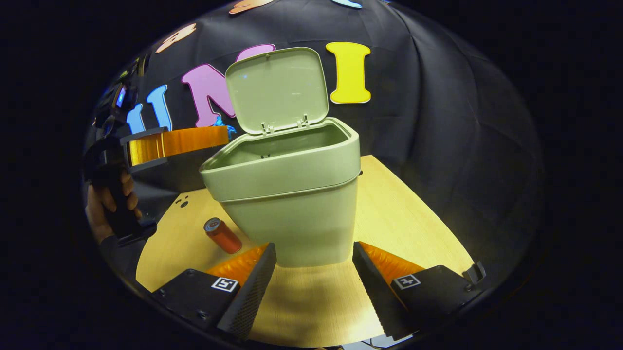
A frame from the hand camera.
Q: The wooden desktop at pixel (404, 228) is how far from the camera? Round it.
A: 32 cm
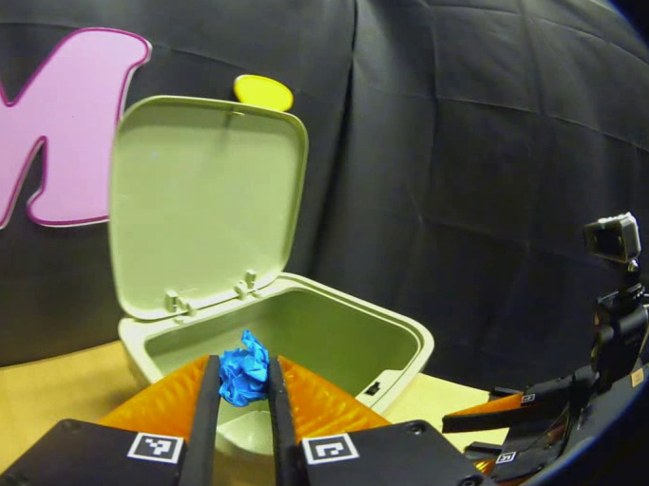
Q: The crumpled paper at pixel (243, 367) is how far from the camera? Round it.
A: 13 cm
